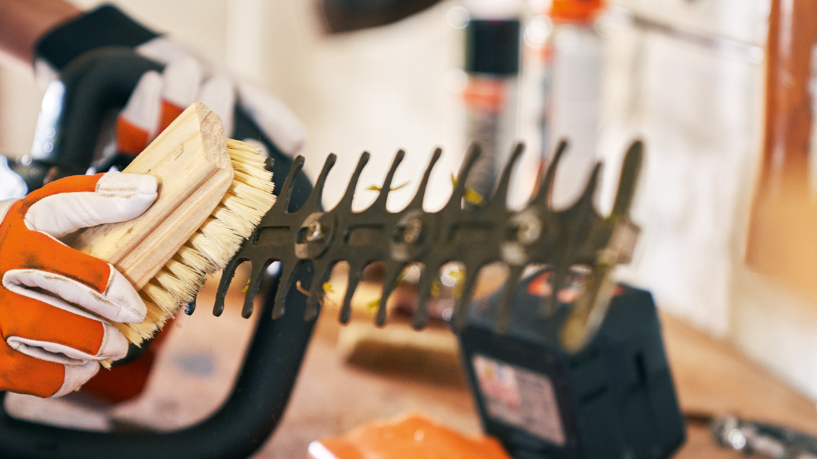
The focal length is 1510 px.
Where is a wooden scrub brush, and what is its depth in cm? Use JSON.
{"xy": [185, 217], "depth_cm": 89.8}
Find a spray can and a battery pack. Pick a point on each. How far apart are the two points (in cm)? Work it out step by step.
Spray can: pixel (565, 72), depth ≈ 165.3 cm
Battery pack: pixel (577, 388), depth ≈ 110.1 cm
Gap across the image ≈ 32.8 cm
Depth gap = 165.3 - 110.1 = 55.2 cm
Straight-line distance = √(gap across the image² + depth gap²) = √(32.8² + 55.2²) = 64.2 cm
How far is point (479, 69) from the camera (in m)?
1.674
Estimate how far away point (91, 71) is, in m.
1.124
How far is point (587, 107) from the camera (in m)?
1.659
